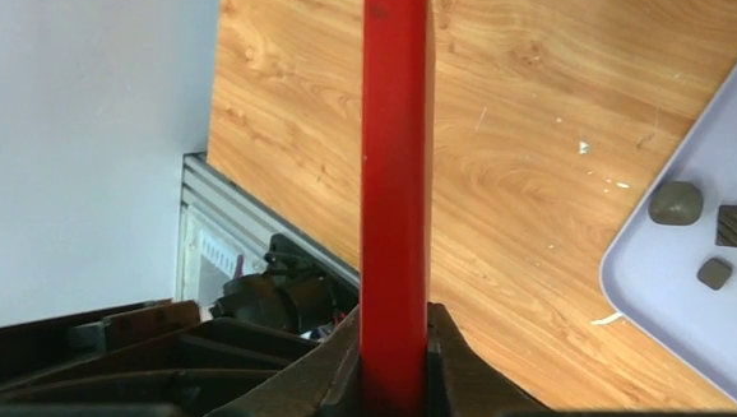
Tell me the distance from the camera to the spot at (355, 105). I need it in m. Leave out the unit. 0.565
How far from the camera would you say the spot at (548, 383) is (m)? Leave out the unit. 0.466
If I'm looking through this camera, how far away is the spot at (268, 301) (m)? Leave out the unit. 0.547
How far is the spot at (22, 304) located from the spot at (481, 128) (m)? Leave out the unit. 0.628
